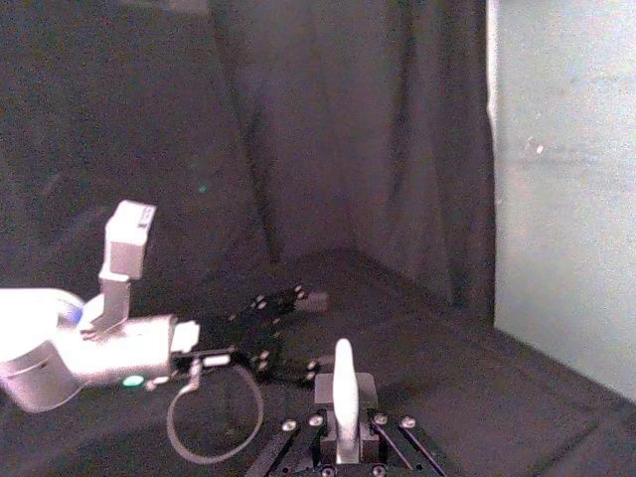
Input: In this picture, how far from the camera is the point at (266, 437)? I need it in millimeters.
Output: 403 millimeters.
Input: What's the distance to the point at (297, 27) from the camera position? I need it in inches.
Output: 28.0 inches.
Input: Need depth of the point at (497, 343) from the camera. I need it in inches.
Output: 19.1 inches.
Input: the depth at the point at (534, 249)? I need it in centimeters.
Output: 78.2 centimeters.
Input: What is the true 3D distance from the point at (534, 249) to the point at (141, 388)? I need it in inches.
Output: 29.1 inches.
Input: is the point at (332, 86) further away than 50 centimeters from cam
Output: Yes.
